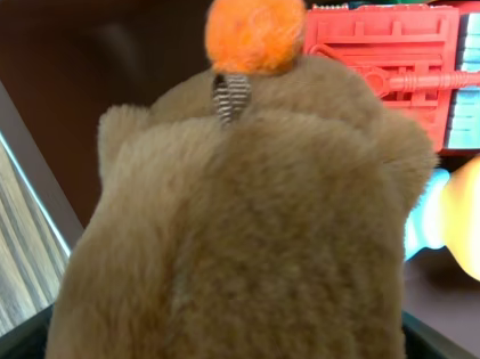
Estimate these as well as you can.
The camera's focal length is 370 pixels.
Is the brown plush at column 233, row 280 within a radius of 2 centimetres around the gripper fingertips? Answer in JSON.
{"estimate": false}
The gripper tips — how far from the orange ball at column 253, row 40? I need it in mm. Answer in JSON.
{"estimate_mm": 65}
